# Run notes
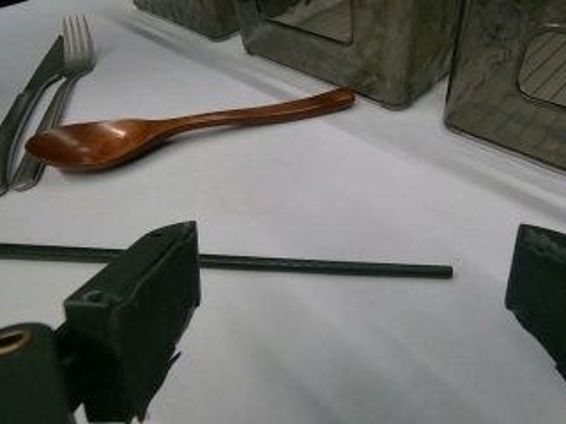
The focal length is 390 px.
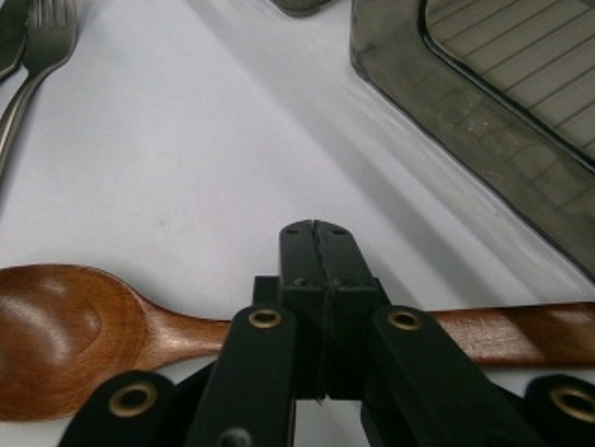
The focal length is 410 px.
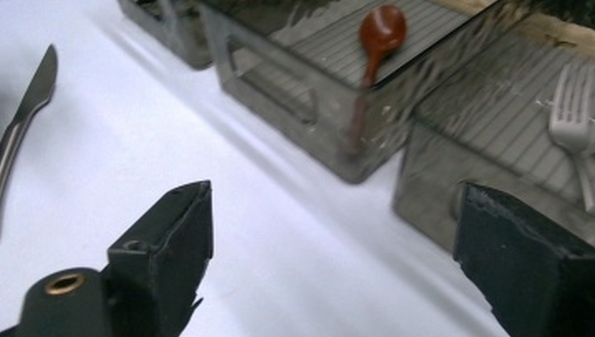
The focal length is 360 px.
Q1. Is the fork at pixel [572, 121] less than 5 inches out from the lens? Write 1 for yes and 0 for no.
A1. 0

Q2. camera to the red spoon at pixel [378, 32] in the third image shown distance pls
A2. Approximately 12.3 inches.

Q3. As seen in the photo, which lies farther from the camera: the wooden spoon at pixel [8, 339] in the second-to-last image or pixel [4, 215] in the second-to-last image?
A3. The more distant is pixel [4, 215] in the second-to-last image.

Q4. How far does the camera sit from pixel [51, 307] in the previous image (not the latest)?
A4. Estimated at 4.1 inches.

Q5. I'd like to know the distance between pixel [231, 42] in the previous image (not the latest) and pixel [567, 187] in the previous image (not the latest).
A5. Looks like 5.3 inches.

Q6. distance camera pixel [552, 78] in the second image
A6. Somewhere near 5.8 inches.

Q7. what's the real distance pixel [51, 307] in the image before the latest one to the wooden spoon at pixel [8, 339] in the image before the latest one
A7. Approximately 0.5 inches.

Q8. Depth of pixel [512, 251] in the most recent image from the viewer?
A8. Roughly 3.0 inches from the viewpoint.

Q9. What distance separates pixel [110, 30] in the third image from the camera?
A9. Maybe 14.7 inches.

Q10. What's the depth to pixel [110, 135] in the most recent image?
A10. Pixel [110, 135] in the most recent image sits about 10.8 inches away.

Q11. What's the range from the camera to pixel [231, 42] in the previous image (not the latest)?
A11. Approximately 6.7 inches.

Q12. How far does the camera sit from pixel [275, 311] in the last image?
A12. It's about 7.2 inches away.

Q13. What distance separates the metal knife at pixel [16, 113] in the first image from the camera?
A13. The metal knife at pixel [16, 113] in the first image sits about 10.8 inches away.

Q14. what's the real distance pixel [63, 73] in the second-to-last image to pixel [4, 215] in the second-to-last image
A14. The distance is about 2.8 inches.

